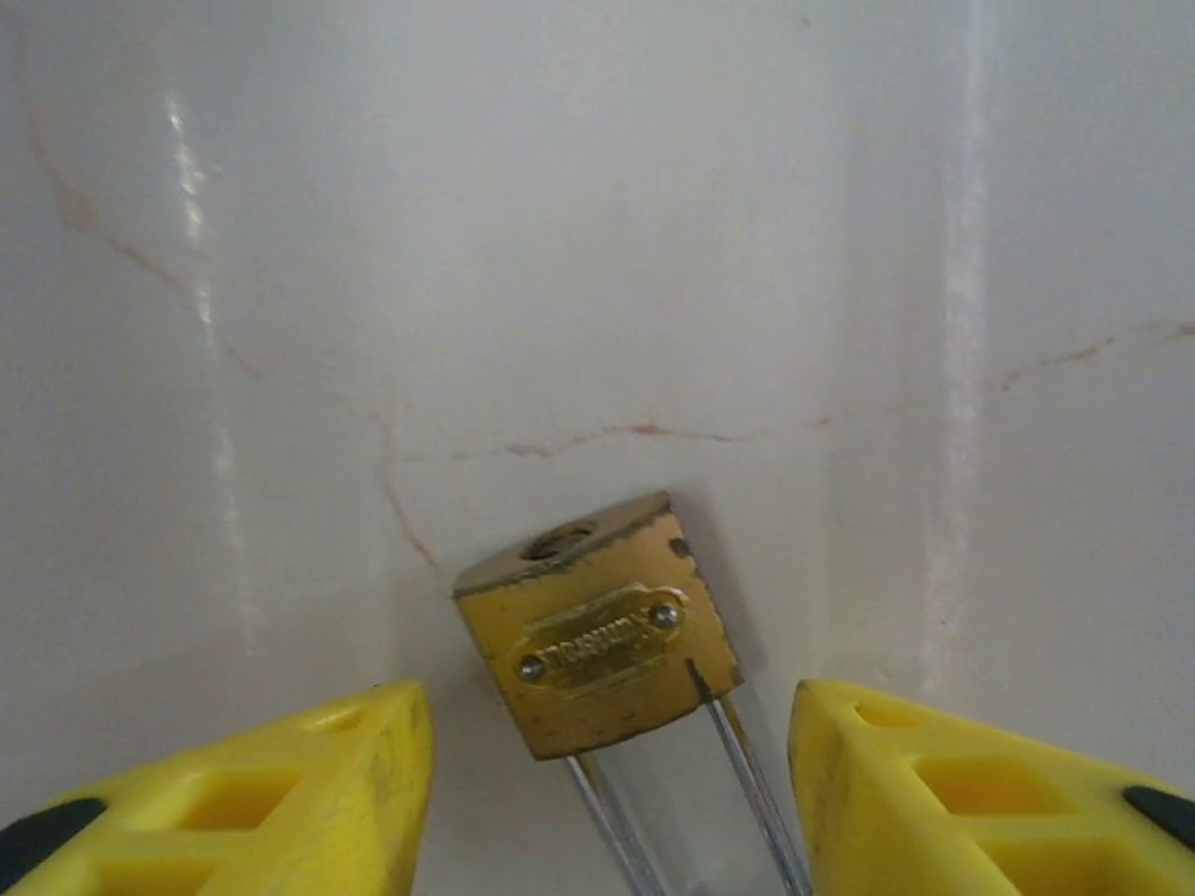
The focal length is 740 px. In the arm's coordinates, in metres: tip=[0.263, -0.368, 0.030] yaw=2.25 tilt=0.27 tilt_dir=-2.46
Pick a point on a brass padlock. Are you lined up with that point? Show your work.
Brass padlock: pixel (594, 624)
Spot straight below the gripper: (610, 720)
Offset right in the image: about -0.001 m
Offset up in the image: about 0.014 m
Image right, in the arm's axes = (cos(yaw), sin(yaw)) = (cos(2.25), sin(2.25)) = (-0.628, 0.778)
Image up, in the arm's axes = (-sin(yaw), cos(yaw)) = (-0.778, -0.628)
Move = offset right * image right + offset up * image up = -0.001 * (-0.628, 0.778) + 0.014 * (-0.778, -0.628) = (-0.010, -0.010) m
New position = tip + move = (0.263, -0.368) + (-0.010, -0.010) = (0.253, -0.378) m
Distance to move = sqrt((-0.010)^2 + (-0.010)^2) = 0.014 m
Lined up (within 0.02 m)? 0.014 < 0.02, so yes
